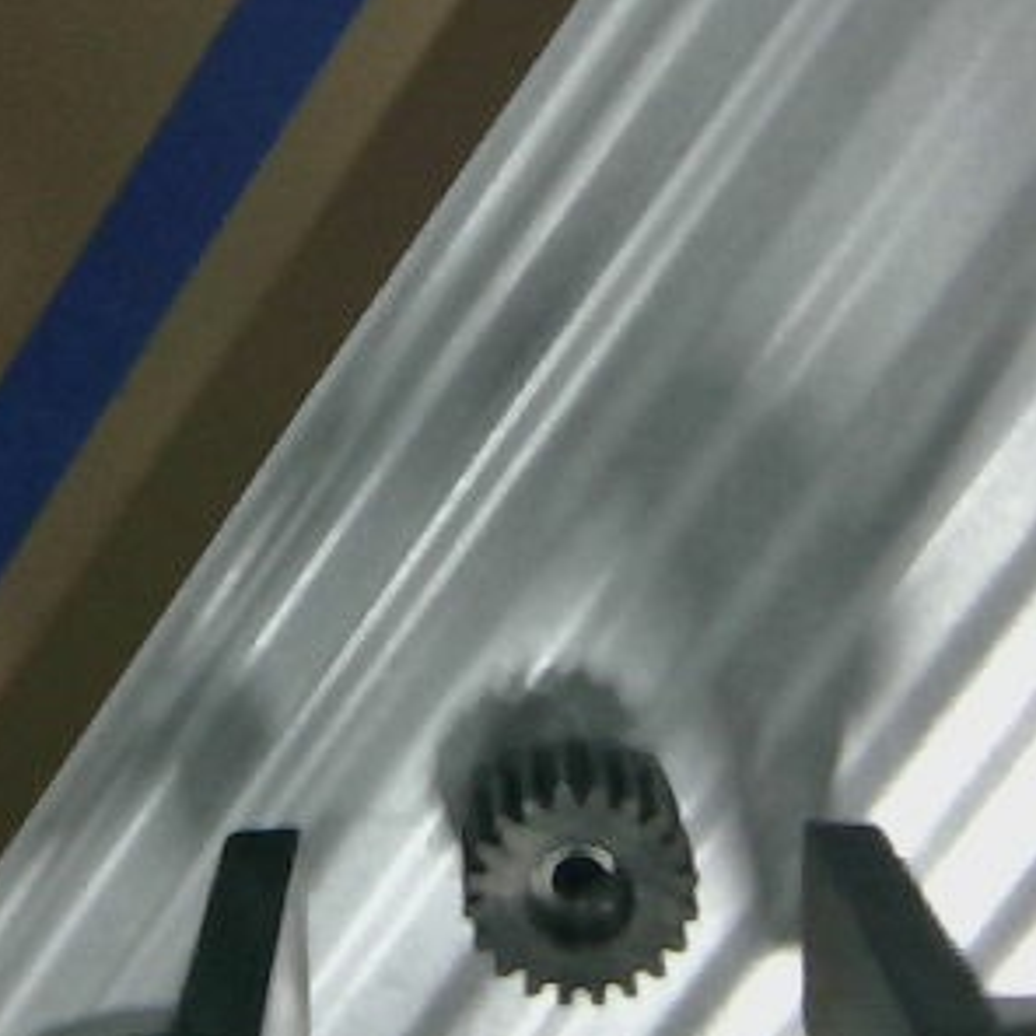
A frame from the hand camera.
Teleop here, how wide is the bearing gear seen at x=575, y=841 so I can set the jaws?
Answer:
About 2.1 centimeters, judging by the image.
